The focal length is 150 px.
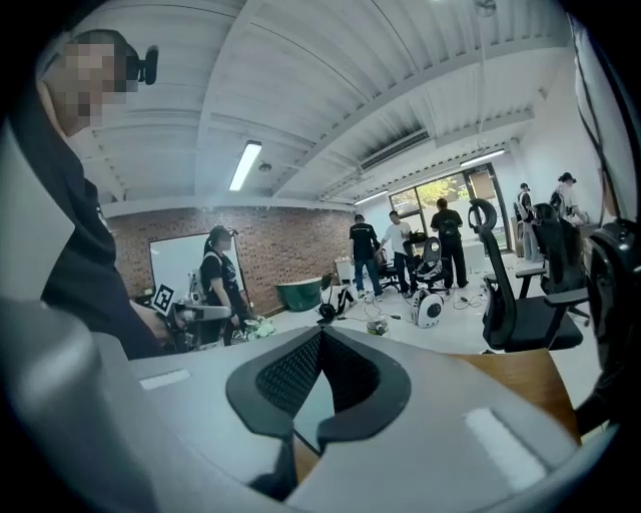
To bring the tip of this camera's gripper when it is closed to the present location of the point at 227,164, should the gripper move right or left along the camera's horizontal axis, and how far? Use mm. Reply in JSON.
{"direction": "left", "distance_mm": 1615}

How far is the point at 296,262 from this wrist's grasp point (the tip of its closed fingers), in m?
3.709

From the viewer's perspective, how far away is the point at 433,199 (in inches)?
159.37

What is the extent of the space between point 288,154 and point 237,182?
1030 mm

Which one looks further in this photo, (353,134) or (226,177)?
(226,177)

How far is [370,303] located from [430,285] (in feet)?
3.591

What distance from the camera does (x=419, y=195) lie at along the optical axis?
14.273 ft

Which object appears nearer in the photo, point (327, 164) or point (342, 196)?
point (327, 164)

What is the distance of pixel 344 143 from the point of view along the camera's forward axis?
235.9cm

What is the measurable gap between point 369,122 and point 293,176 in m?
1.679

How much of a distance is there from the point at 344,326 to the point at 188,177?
3632 millimetres

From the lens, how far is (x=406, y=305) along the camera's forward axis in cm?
219.9

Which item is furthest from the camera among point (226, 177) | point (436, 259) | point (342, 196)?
point (342, 196)

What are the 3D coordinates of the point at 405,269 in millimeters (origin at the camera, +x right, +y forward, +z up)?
(1570, 2659, -316)

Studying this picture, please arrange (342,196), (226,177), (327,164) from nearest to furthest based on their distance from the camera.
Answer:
1. (226,177)
2. (327,164)
3. (342,196)

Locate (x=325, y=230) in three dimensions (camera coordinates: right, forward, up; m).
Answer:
(0.078, 4.600, 0.659)

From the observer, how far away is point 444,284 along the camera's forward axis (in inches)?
94.00

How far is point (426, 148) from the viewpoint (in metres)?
2.118

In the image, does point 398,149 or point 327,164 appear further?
point 327,164

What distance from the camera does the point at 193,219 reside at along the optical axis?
2.307 m

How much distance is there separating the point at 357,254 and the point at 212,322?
2845 mm

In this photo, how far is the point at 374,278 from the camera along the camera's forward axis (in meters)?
2.925

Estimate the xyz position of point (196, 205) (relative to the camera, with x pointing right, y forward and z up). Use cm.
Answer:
(-242.0, 235.5, 89.6)

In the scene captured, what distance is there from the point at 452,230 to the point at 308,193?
11.922 feet

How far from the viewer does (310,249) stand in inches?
162.55

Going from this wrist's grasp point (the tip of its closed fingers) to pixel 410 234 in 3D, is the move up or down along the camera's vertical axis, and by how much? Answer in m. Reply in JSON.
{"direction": "up", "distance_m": 0.359}

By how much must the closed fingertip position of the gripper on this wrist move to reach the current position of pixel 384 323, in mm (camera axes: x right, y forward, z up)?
(175, 268, -140)
